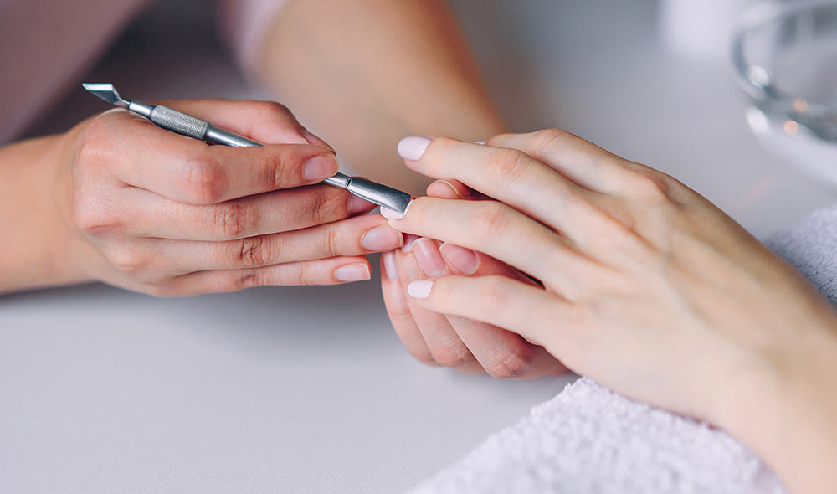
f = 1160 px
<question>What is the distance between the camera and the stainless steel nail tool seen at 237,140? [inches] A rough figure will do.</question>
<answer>about 17 inches</answer>
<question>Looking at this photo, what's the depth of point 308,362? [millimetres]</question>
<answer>about 461 millimetres</answer>
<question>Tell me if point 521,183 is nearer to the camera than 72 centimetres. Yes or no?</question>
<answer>yes</answer>
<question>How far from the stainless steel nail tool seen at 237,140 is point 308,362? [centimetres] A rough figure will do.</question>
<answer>about 9 centimetres</answer>
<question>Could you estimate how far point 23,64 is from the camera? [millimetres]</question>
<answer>about 537 millimetres</answer>
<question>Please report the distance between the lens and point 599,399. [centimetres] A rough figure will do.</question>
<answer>about 39 centimetres</answer>
